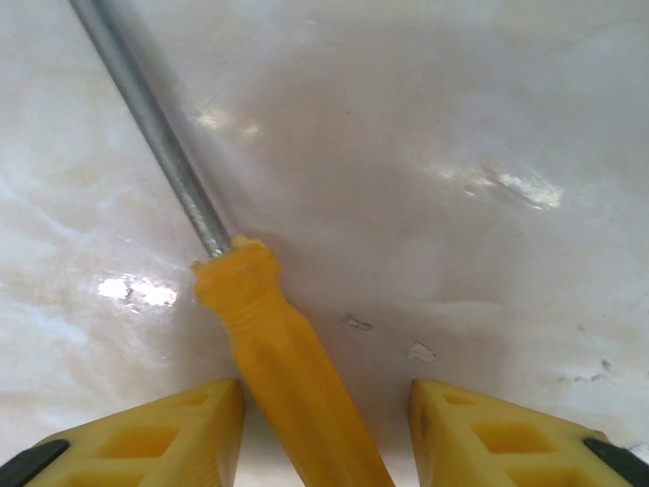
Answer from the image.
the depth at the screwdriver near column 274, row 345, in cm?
7.6 centimeters
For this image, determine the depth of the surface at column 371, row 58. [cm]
7.6 centimeters
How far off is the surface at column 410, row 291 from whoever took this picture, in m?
0.087 meters
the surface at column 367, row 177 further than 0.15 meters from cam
no
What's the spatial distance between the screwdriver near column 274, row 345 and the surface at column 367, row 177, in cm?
3.8 centimeters
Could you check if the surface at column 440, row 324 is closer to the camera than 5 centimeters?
no
